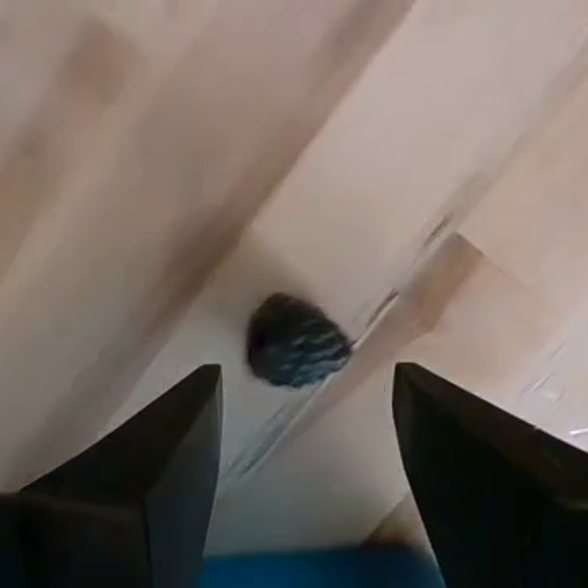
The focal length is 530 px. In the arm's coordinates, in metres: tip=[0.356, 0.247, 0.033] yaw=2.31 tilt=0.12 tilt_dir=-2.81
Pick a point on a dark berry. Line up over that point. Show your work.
Dark berry: pixel (299, 342)
Going straight down, the gripper lands at: (305, 355)
Error right in the picture ≈ -0.002 m
Error up in the picture ≈ 0.003 m
Picture right, in the arm's axes = (cos(yaw), sin(yaw)) = (cos(2.31), sin(2.31)) = (-0.674, 0.739)
Picture up, in the arm's axes = (-sin(yaw), cos(yaw)) = (-0.739, -0.674)
Move = error right × picture right + error up × picture up = -0.002 × (-0.674, 0.739) + 0.003 × (-0.739, -0.674) = (-0.001, -0.004) m
New position = tip + move = (0.356, 0.247) + (-0.001, -0.004) = (0.355, 0.243) m
Length of the move = √((-0.001)² + (-0.004)²) = 0.004 m
Lined up before moving (within 0.02 m)? 0.004 < 0.02, so yes
